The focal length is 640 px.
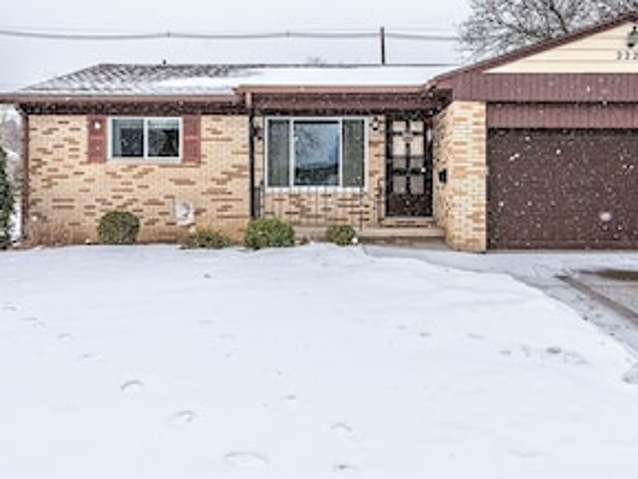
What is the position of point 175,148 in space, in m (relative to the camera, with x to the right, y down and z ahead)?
(-2.75, -1.78, 12.49)

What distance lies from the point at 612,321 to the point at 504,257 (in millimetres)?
4343

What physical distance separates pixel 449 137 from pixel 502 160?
103 cm

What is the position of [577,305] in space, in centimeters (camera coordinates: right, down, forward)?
(269, 68, 661)

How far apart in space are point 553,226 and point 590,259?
140 cm

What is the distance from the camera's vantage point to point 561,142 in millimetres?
11124

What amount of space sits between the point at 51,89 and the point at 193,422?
10687mm

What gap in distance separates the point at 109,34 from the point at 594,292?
108 ft

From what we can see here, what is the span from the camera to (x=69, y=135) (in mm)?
12521

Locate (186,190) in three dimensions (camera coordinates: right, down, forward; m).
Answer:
(-2.52, -0.96, 12.47)

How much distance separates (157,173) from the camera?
12.5 m

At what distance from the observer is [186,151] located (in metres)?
12.4

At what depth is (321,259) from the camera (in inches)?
364

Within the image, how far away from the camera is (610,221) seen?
11189mm

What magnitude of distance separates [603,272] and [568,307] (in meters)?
2.83

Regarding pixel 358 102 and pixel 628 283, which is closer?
pixel 628 283

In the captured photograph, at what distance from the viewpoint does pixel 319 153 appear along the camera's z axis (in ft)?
41.4

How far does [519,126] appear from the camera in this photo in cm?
1096

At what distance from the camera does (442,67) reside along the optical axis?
45.5 ft
